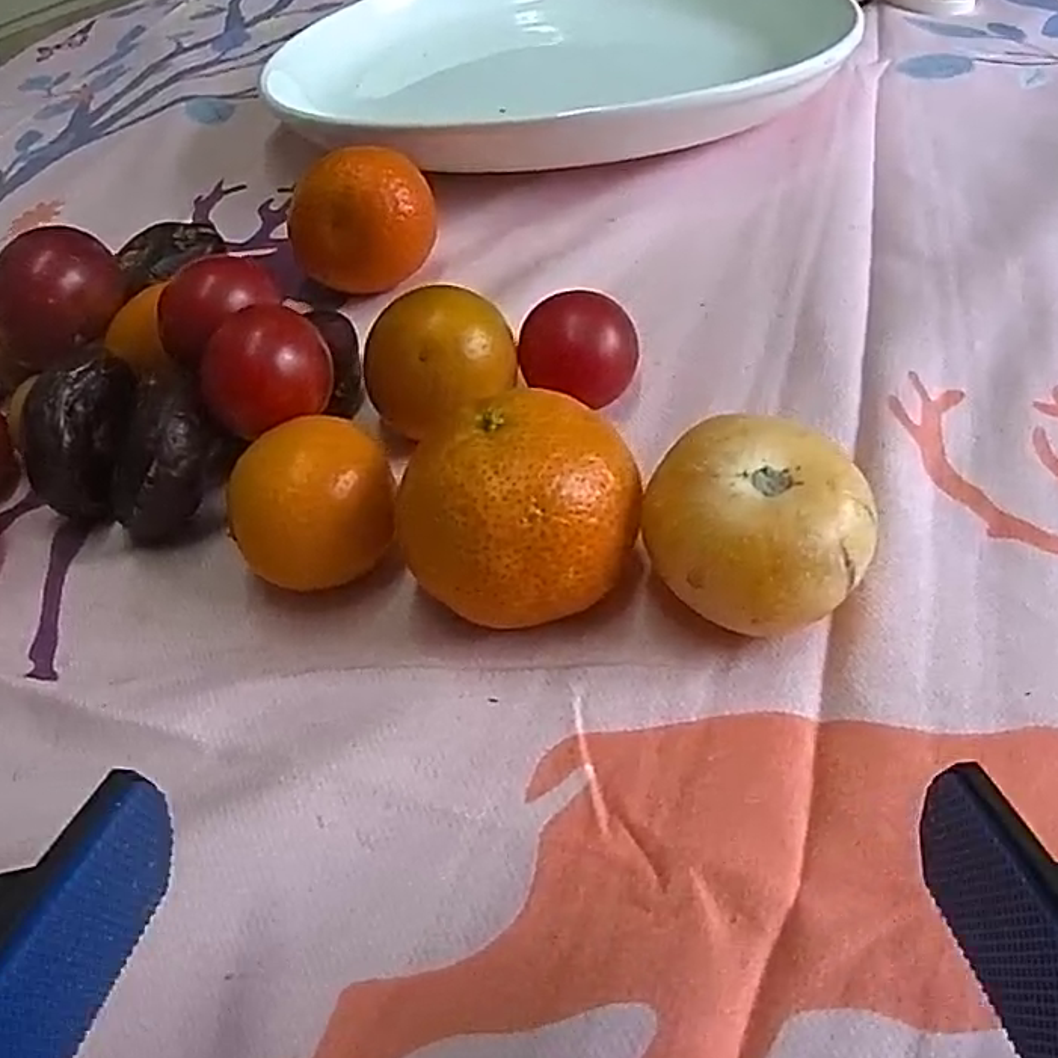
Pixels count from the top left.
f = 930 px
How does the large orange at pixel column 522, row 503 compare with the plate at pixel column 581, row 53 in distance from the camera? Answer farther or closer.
closer
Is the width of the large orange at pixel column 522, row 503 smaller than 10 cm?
yes
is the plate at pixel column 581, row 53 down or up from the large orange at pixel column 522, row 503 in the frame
up
